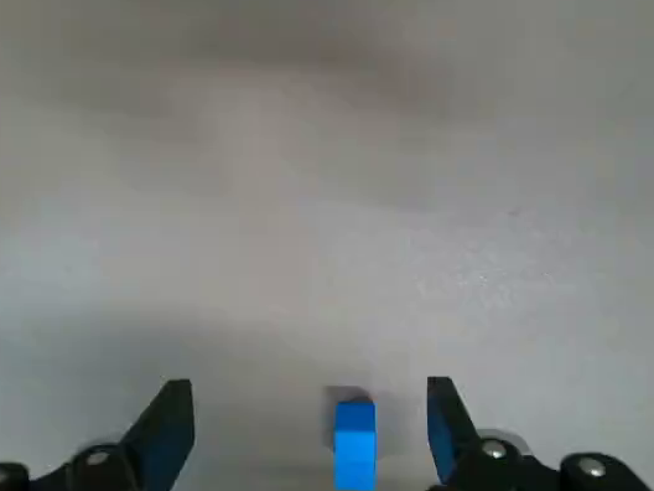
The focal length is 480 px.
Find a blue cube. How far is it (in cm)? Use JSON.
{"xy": [353, 440], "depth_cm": 22.3}
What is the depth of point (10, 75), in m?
0.19
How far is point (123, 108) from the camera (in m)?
0.19
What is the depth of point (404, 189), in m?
0.20
